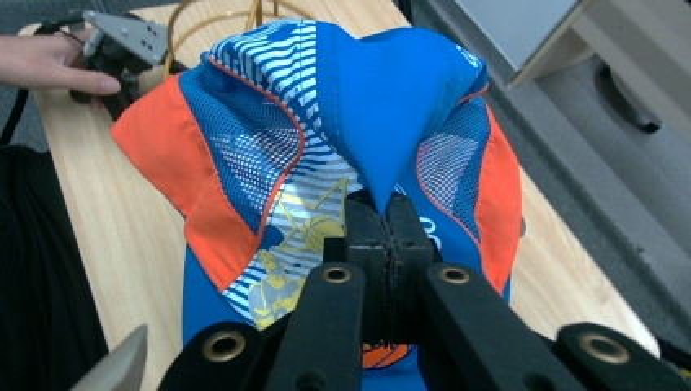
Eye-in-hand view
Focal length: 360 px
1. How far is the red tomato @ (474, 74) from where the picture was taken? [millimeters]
not in the image
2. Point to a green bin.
not found
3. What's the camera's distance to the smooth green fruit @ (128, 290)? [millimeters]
not in view
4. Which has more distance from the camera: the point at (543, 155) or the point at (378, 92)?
the point at (543, 155)
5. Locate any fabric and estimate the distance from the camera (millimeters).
(383, 147), 113 mm
